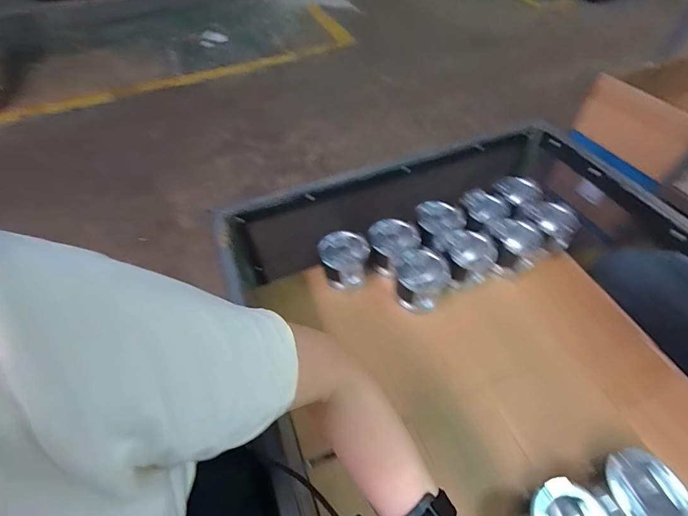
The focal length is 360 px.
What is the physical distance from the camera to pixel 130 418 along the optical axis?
5.90 inches

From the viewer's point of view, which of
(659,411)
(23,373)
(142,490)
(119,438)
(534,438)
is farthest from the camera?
(659,411)

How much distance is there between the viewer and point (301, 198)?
2.243ft

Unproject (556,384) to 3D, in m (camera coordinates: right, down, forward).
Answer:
(0.373, 0.221, 0.629)

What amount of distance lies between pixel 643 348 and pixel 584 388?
0.185m

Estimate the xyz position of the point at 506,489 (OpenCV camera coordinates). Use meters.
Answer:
(0.249, 0.354, 0.548)

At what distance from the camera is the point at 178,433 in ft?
0.563

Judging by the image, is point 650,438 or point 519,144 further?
point 519,144

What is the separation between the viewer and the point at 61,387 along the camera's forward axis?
0.422 ft

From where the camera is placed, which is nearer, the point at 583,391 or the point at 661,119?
the point at 583,391

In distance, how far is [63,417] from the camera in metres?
0.130

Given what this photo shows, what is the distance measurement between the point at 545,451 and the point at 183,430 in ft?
1.962

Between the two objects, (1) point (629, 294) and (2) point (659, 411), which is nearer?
(2) point (659, 411)

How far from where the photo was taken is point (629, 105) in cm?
120.3

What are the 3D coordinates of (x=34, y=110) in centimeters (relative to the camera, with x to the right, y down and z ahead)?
(-187.2, -89.3, 216.1)

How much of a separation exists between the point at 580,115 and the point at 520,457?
4.151ft

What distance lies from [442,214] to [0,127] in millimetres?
2499

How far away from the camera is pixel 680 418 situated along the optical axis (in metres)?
0.632

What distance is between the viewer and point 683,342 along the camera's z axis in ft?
2.450

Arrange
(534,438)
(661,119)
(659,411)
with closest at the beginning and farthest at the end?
(534,438) < (659,411) < (661,119)

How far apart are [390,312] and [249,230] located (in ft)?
1.064

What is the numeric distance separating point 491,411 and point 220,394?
56.2 centimetres

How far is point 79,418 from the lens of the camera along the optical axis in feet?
0.439
